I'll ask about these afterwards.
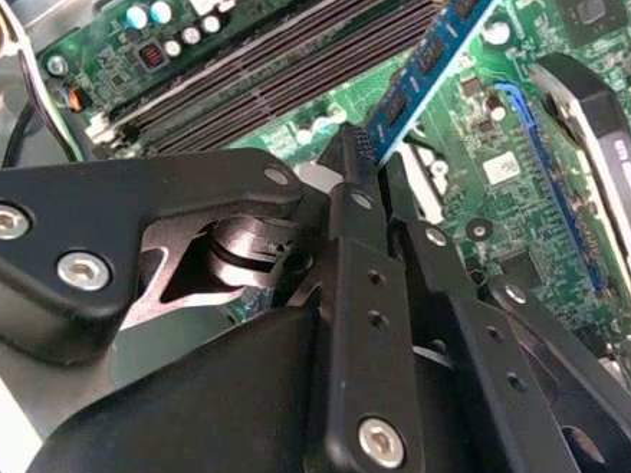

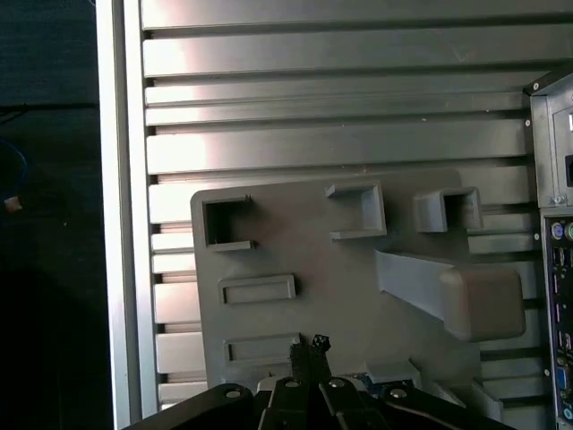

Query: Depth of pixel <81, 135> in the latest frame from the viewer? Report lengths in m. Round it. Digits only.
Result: 1.12
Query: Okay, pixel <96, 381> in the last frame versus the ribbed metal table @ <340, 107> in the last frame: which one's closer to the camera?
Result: ribbed metal table @ <340, 107> in the last frame
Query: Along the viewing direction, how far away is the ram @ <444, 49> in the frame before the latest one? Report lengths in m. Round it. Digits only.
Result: 0.15
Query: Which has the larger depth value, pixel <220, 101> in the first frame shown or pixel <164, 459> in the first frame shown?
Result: pixel <220, 101> in the first frame shown
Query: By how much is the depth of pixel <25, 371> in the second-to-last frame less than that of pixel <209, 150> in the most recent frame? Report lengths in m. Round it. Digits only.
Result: 0.22
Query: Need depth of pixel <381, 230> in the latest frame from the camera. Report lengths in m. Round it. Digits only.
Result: 0.24
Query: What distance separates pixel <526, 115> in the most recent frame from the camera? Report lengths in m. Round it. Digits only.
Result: 0.29
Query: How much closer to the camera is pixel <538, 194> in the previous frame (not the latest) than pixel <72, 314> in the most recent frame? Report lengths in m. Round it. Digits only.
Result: 0.86
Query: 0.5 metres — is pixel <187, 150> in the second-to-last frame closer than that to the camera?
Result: Yes.
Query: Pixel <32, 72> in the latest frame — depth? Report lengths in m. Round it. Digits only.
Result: 1.14
